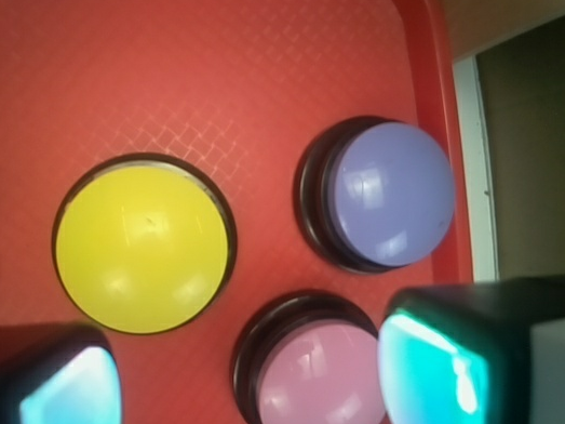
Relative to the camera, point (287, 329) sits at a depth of 174 mm.
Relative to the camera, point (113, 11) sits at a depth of 167 mm.
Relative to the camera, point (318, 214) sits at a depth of 181 mm.
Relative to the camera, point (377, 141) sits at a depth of 174 mm.
